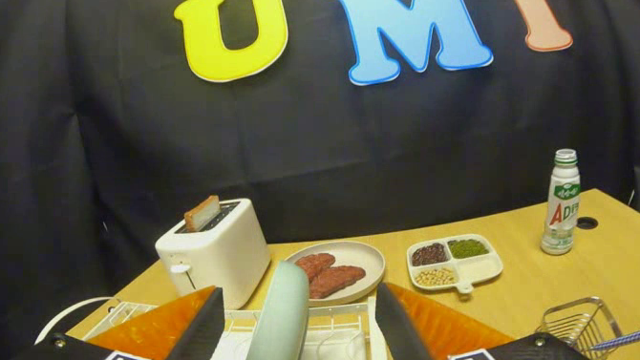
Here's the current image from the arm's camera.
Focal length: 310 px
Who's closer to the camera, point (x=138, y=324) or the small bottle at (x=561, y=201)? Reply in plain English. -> The nearer one is point (x=138, y=324).
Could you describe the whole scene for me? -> A gripper with orange-tinted fingers holds a pale green object over a light wooden table. On the table are a white toaster with a slice of bread, a plate with two reddish-brown pieces of food, a divided dish of beans or grains, a white bottle and a wire basket. Behind it hangs a black cloth with big colourful letters.
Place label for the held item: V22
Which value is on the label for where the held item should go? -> V22
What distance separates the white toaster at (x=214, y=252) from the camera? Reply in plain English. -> The camera is 43.1 cm from the white toaster at (x=214, y=252).
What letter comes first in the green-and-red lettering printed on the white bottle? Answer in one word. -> A
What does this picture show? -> A robot gripper's view of a wooden table with a toaster, plates of food and a bottle in front of a black curtain.
